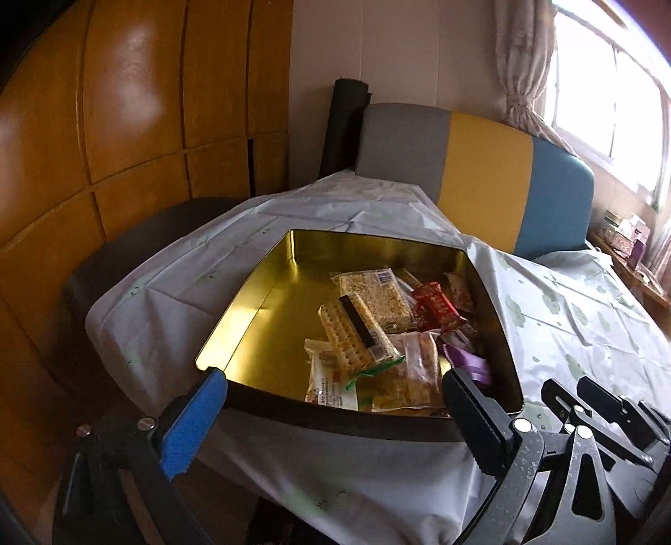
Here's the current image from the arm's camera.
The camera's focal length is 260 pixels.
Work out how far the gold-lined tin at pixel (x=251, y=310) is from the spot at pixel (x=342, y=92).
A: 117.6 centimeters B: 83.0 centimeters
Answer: A: 117.6 centimeters
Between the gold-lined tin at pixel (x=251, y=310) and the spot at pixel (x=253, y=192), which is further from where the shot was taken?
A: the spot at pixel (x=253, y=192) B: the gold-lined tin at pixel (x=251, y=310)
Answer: A: the spot at pixel (x=253, y=192)
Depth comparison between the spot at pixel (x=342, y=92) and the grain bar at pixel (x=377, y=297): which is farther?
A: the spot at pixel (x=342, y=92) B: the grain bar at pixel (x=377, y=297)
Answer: A: the spot at pixel (x=342, y=92)
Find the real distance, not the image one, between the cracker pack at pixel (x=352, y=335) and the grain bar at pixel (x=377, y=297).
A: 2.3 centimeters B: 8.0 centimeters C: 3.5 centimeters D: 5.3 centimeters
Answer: B: 8.0 centimeters
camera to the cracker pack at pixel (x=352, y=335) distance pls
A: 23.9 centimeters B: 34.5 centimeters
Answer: A: 23.9 centimeters
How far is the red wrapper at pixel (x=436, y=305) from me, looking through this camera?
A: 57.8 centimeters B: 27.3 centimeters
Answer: B: 27.3 centimeters
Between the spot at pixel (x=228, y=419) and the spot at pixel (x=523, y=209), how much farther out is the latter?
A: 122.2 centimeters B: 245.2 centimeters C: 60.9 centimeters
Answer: C: 60.9 centimeters
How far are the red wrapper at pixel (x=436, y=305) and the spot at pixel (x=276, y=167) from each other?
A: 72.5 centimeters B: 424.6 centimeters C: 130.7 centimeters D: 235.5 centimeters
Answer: C: 130.7 centimeters
